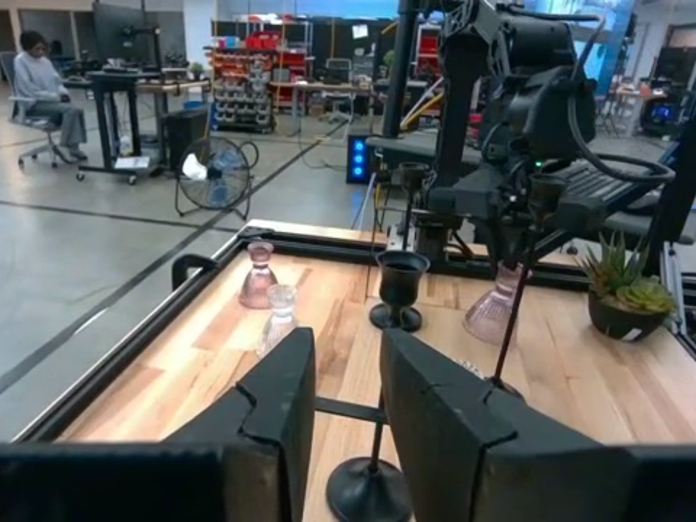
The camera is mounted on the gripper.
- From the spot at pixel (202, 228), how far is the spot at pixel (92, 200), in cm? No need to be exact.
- Approx. 100 cm
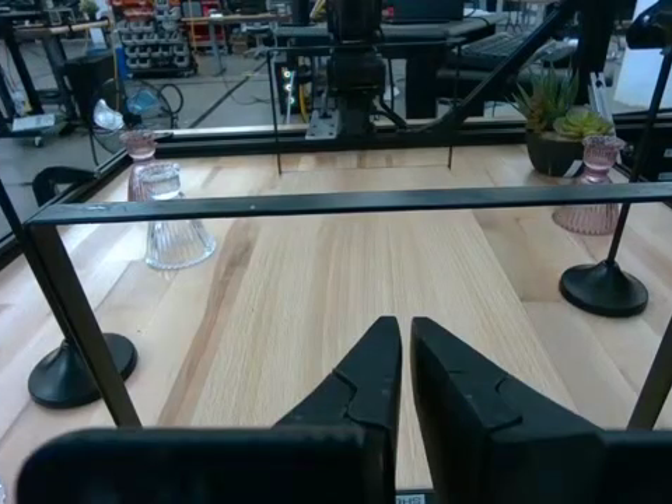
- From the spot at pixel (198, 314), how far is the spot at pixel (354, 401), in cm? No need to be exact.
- Approx. 28 cm
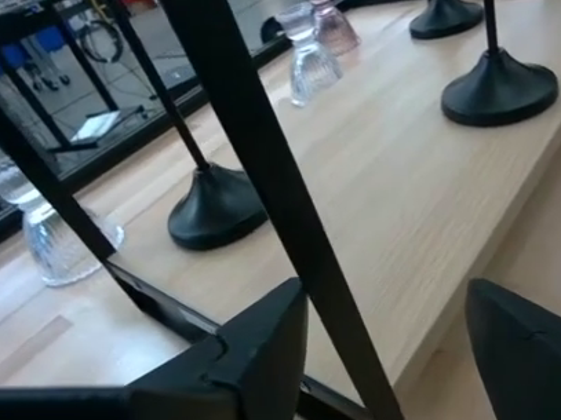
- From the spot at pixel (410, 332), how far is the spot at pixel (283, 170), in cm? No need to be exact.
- Approx. 10 cm
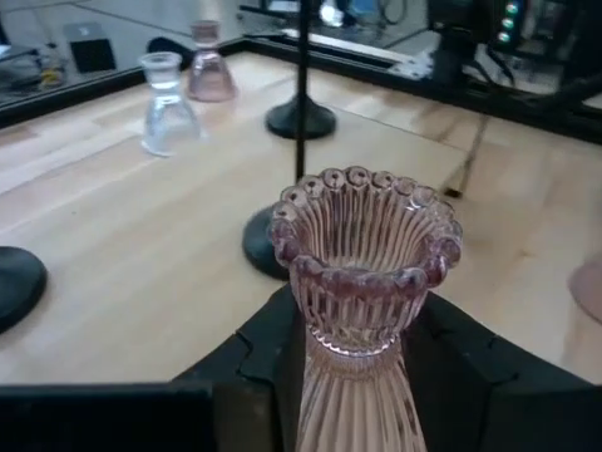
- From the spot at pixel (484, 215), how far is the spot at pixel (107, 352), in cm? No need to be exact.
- Approx. 33 cm
